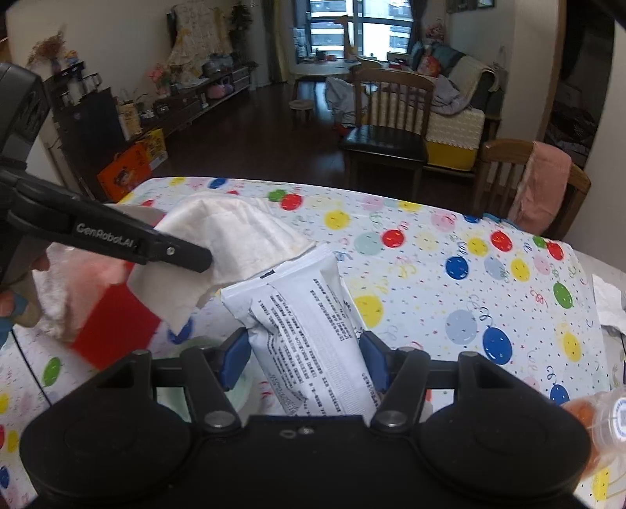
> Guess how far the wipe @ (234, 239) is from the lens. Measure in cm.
17.9
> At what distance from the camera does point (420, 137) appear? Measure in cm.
136.3
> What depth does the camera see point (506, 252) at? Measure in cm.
38.8
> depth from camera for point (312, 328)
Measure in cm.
12.7
